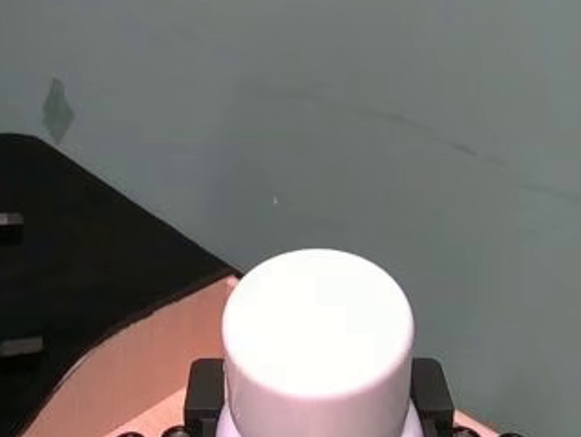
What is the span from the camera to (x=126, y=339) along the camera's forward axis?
0.325 metres

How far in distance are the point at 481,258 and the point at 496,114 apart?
93 mm

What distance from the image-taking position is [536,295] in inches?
16.95

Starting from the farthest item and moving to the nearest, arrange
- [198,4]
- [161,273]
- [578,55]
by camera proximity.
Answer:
[161,273] > [198,4] > [578,55]

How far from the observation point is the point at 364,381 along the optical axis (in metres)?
0.120

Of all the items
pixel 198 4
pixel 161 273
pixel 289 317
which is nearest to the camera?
pixel 289 317

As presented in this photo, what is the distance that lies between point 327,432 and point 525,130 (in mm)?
318

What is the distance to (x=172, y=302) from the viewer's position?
1.117 ft

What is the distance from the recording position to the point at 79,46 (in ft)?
2.346

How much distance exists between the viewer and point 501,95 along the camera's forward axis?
406mm

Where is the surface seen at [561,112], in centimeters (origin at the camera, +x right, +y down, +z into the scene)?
(14.5, -5.7, 38.3)

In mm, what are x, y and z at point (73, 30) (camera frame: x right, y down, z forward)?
(-220, -191, 714)

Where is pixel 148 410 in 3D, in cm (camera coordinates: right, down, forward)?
(-6.9, 9.2, 35.5)

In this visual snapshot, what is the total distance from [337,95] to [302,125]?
1.68 inches

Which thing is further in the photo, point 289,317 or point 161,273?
point 161,273

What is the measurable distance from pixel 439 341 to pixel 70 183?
421 millimetres

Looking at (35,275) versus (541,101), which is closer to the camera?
(541,101)

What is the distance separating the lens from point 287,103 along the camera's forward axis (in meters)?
0.530

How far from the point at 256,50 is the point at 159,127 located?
0.158 meters

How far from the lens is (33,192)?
0.712m

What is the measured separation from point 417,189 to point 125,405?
0.230 m

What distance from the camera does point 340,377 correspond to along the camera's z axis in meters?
0.120

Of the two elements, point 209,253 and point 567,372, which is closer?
point 567,372
